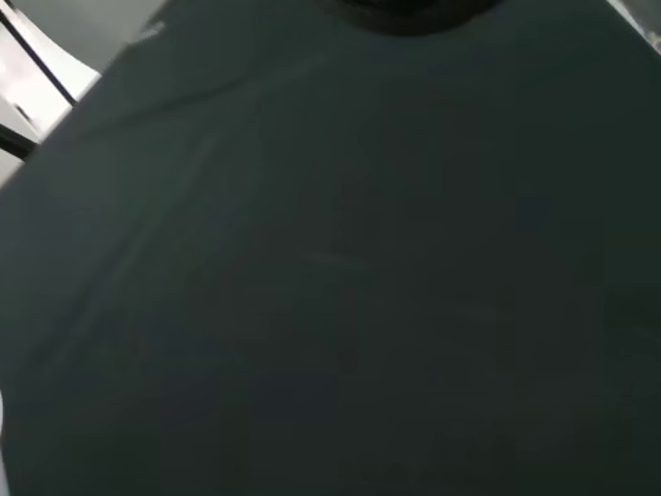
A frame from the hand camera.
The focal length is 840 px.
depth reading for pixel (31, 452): 38 centimeters
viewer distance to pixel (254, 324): 36 centimeters
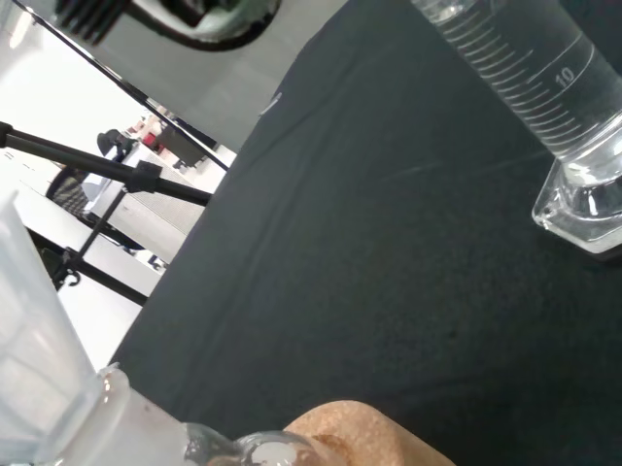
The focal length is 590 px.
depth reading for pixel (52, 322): 11 centimeters
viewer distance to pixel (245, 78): 153 centimeters
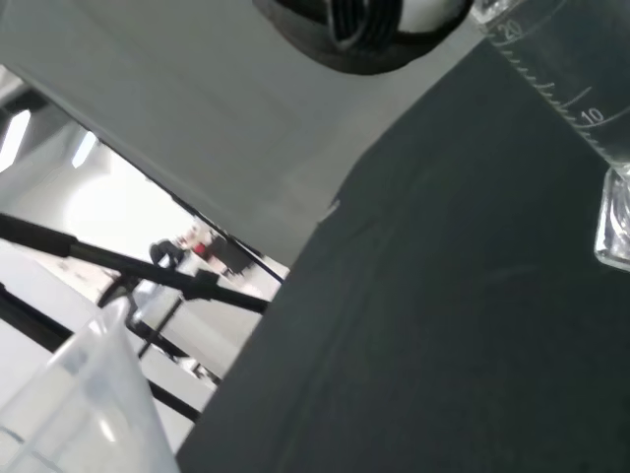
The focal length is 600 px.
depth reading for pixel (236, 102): 133 centimeters
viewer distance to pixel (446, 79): 74 centimeters
